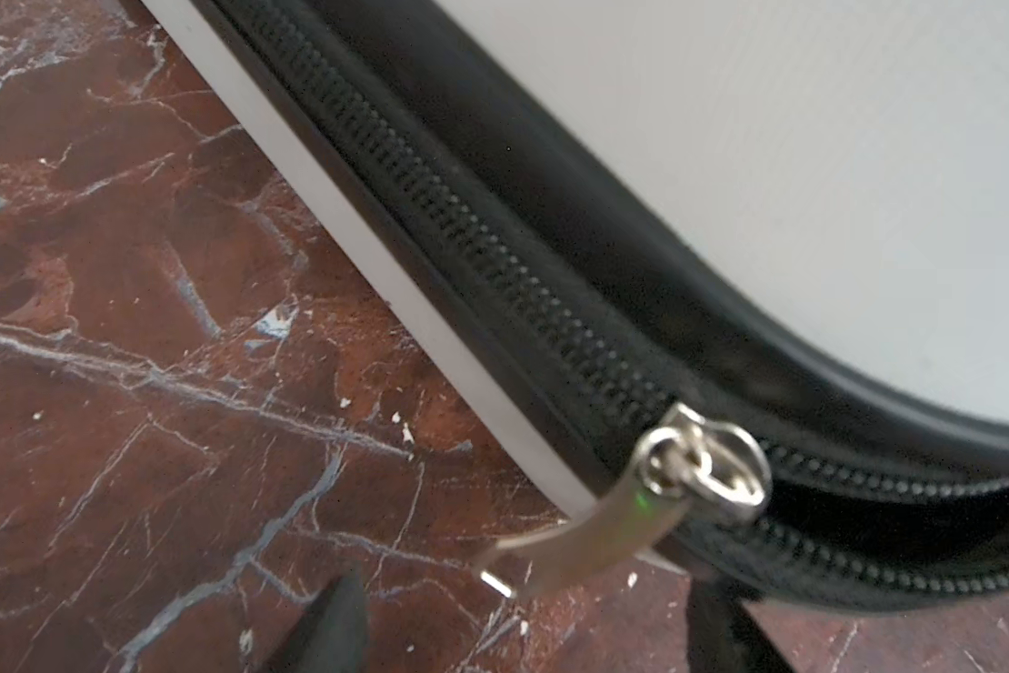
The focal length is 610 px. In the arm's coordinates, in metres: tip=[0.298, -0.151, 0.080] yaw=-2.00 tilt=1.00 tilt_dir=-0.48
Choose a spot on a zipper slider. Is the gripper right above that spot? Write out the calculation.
Zipper slider: at (696, 468)
Spot straight below the gripper: (500, 628)
Offset right in the picture ≈ 0.018 m
Offset up in the picture ≈ 0.013 m
Picture right, in the arm's axes = (cos(yaw), sin(yaw)) = (cos(-2.00), sin(-2.00)) = (-0.416, -0.909)
Picture up, in the arm's axes = (-sin(yaw), cos(yaw)) = (0.909, -0.416)
Move = offset right × picture right + offset up × picture up = 0.018 × (-0.416, -0.909) + 0.013 × (0.909, -0.416) = (0.004, -0.022) m
New position = tip + move = (0.298, -0.151) + (0.004, -0.022) = (0.302, -0.173) m
Length of the move = √(0.004² + (-0.022)²) = 0.022 m
Lined up (within 0.02 m)? 0.022 ≥ 0.02, so no
